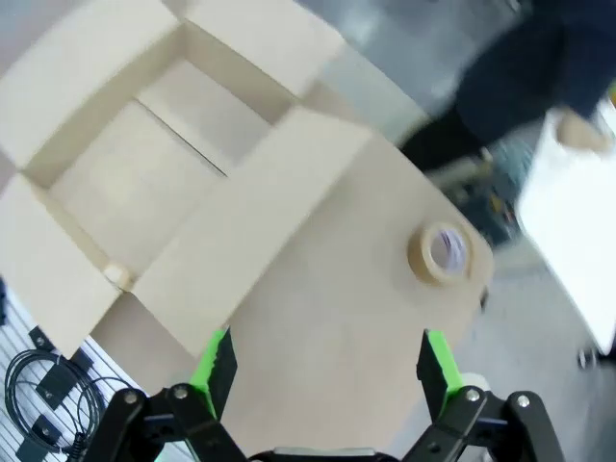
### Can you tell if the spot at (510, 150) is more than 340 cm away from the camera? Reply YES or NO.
NO

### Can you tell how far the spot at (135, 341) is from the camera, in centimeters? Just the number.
45.1

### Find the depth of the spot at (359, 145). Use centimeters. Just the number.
41.0

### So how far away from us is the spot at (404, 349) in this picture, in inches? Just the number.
21.8

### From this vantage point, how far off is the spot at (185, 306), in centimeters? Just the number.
37.4

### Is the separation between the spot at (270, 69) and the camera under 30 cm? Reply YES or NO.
NO

